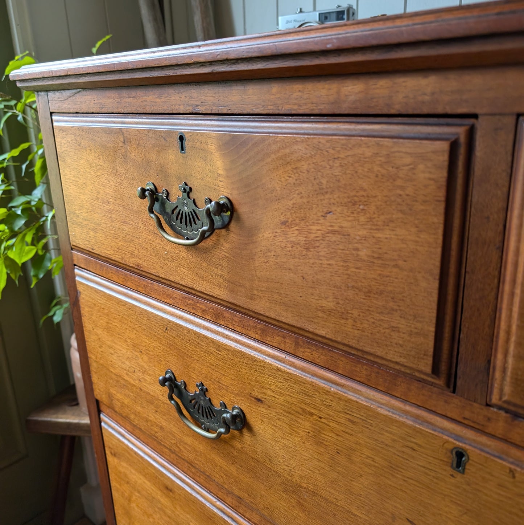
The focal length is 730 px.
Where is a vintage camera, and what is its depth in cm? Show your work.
Pixel: (316, 17)
Opposite edges: (278, 22), (354, 11)
Span in the image = √((354 − 278)² + (22 − 11)²) = 77 px
Physical span ≈ 10.2 cm
Distance from the camera = focal length × physical span / span in the image = 730 × 10.2 / 77 = 96.7 cm
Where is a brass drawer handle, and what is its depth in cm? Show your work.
Pixel: (185, 215)
Opposite edges: (138, 196), (227, 224)
Span in the image = √((227 − 138)² + (224 − 196)²) = 93 px
Physical span ≈ 9.3 cm
Distance from the camera = focal length × physical span / span in the image = 730 × 9.3 / 93 = 73.0 cm
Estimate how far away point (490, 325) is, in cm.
58.0
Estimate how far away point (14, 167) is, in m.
1.226
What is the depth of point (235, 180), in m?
0.681
